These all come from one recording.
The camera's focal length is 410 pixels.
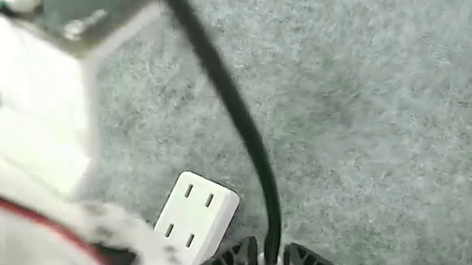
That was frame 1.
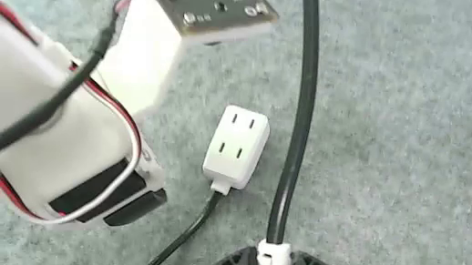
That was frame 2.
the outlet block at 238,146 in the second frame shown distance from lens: 27.3 cm
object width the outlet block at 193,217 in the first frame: 3.5 cm
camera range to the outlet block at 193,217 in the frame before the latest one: 21.6 cm
